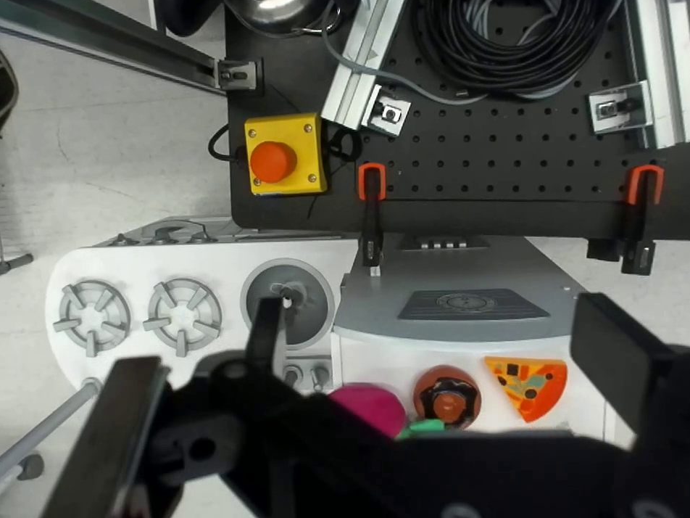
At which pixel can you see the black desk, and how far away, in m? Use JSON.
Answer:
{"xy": [495, 216], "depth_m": 0.567}

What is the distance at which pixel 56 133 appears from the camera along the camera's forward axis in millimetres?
1387

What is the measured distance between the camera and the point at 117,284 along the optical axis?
3.108 feet

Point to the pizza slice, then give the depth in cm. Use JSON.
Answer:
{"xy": [528, 385], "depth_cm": 47.9}

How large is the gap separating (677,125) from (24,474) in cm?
187.9

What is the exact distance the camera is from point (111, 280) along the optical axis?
94.7 cm

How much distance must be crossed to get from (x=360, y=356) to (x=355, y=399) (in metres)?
0.042

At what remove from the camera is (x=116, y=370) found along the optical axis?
0.369 feet

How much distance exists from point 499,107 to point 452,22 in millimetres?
94

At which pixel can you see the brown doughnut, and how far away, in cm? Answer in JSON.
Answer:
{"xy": [448, 398], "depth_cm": 48.1}

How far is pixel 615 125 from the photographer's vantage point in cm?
51.6

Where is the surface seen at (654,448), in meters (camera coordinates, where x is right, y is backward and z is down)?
(0.049, -0.085, 0.030)

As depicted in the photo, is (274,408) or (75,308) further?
(75,308)

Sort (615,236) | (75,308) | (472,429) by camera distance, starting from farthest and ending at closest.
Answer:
(75,308) > (615,236) > (472,429)

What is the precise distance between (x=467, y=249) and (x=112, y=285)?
24.57 inches

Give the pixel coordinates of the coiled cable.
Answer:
[502,72]

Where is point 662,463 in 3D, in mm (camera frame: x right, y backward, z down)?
(47, -80, 30)

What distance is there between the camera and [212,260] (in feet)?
3.013

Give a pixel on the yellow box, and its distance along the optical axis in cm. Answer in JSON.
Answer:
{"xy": [310, 145], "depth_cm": 52.0}

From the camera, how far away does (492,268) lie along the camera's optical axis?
65.5 cm

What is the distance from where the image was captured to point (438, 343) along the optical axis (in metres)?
0.444

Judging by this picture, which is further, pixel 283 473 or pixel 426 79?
pixel 426 79
